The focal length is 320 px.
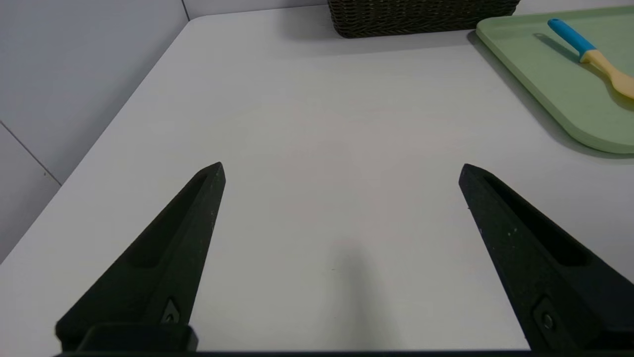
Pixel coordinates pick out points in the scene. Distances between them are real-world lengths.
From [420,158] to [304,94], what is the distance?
15.0cm

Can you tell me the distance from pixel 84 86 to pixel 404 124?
33.2 centimetres

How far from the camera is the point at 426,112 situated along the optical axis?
303 millimetres

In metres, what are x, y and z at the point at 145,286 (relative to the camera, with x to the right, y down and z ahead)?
(-0.037, 0.023, 0.068)

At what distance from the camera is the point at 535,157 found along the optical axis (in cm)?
24.8

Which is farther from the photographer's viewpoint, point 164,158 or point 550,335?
point 164,158

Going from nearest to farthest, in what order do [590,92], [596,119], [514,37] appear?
[596,119]
[590,92]
[514,37]

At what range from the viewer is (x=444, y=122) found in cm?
29.0

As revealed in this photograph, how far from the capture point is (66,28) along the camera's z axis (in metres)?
0.315

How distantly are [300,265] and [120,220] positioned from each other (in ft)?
0.485

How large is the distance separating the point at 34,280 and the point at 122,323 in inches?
8.49

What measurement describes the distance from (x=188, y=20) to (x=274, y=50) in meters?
0.245

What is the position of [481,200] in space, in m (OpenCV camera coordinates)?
(0.055, 0.006, 0.106)

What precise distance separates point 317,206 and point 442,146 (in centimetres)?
11.9

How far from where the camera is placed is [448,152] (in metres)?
0.261

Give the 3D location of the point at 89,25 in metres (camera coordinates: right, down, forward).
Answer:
(-0.247, -0.170, 0.345)

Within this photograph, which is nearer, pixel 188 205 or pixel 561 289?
pixel 561 289

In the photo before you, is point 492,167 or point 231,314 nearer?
point 231,314

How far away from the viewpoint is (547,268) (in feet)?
0.248

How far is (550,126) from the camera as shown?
0.892ft

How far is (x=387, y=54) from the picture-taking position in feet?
1.297

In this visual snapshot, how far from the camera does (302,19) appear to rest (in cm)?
50.9

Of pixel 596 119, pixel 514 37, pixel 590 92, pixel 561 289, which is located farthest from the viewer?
pixel 514 37
